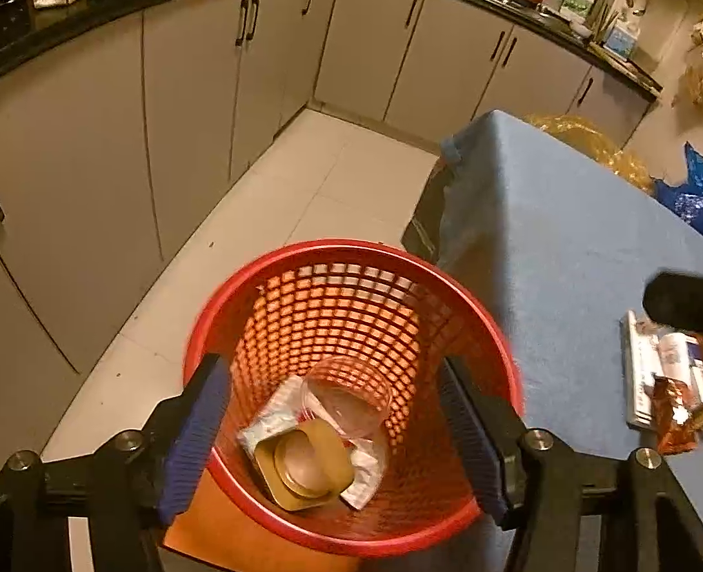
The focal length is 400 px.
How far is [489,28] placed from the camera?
1.27 metres

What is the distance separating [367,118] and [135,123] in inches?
51.29

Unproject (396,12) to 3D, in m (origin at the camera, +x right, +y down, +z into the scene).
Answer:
(0.194, -1.094, 1.328)

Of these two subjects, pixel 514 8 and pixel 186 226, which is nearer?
pixel 186 226

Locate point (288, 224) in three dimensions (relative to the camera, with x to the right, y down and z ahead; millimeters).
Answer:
(-208, -203, 1298)

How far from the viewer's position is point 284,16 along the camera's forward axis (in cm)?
101.5

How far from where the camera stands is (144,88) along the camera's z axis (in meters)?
0.60

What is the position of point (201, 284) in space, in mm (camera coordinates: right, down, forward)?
(-423, -1, 1074)

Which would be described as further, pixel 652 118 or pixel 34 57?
pixel 652 118

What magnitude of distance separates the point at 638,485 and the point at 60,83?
0.67 meters

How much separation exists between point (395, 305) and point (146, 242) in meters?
0.78

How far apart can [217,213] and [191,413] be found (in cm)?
124.9

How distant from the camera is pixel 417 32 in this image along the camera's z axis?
4.495 feet

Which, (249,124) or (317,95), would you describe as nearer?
(249,124)

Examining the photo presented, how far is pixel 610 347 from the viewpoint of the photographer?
0.998 feet

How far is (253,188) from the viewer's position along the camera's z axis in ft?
4.44

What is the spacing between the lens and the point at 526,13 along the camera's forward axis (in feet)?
4.12

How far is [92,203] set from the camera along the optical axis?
0.61 metres

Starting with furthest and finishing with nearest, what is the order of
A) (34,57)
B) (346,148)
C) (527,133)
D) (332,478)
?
1. (346,148)
2. (527,133)
3. (34,57)
4. (332,478)

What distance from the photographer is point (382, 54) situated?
1485mm

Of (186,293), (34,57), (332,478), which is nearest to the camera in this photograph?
(332,478)

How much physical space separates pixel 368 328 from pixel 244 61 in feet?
3.05

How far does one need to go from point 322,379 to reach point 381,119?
160.6 centimetres
